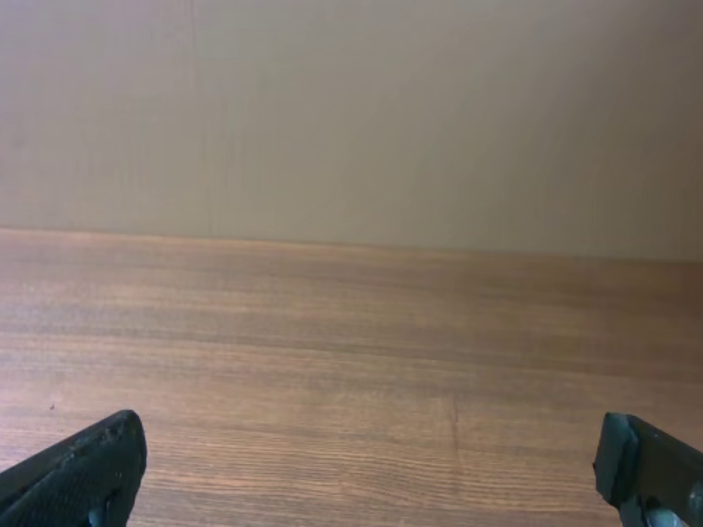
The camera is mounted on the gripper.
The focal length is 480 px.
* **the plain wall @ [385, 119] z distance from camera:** 559 mm.
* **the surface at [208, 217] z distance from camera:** 633 mm.
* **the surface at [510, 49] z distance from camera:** 514 mm.
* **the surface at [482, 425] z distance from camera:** 347 mm.
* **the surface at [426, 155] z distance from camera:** 574 mm.
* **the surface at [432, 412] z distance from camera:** 357 mm.
